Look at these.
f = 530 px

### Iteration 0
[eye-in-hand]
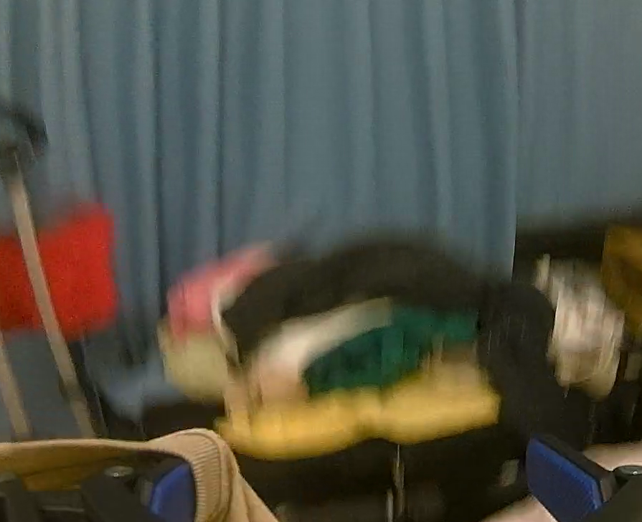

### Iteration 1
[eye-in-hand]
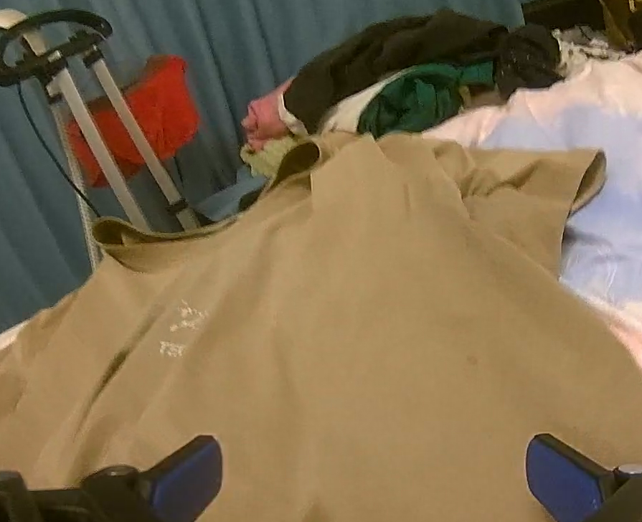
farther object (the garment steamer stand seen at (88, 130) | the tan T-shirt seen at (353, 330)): garment steamer stand
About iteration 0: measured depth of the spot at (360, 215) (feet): 4.3
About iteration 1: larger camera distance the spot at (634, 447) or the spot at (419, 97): spot at (419, 97)
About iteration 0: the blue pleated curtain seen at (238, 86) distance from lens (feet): 4.0
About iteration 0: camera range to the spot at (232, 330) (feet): 3.0
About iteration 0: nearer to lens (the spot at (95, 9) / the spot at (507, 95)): spot at (95, 9)
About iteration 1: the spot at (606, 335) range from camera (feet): 0.6
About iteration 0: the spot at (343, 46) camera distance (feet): 4.0
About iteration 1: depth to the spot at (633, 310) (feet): 0.7
